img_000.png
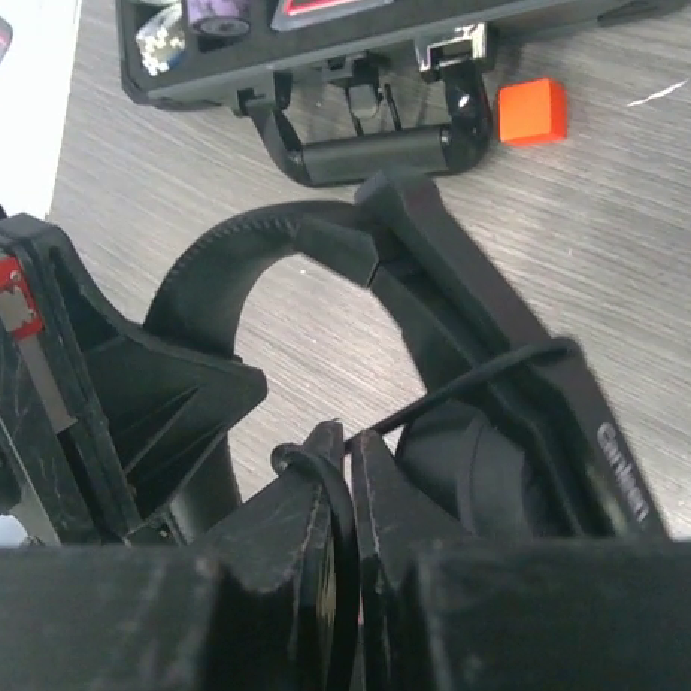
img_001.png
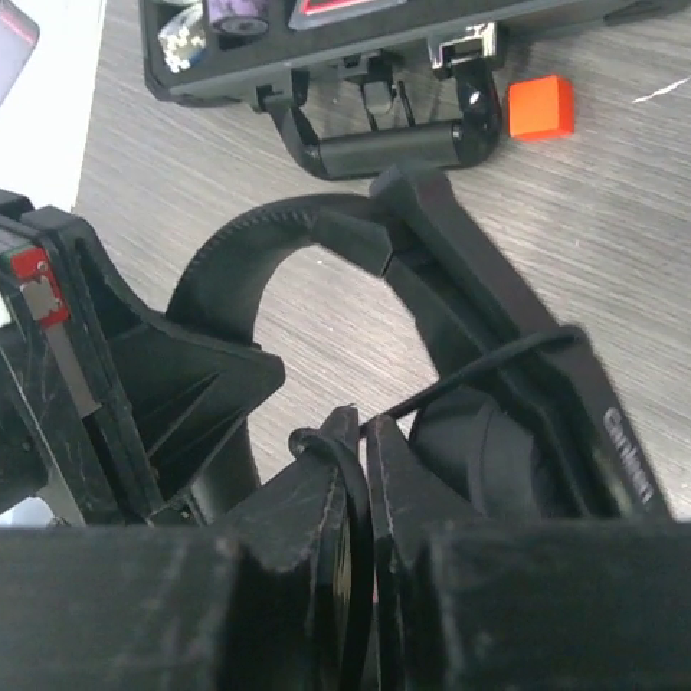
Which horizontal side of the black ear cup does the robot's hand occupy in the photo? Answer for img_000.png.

left

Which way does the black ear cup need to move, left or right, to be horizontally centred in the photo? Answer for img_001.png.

left

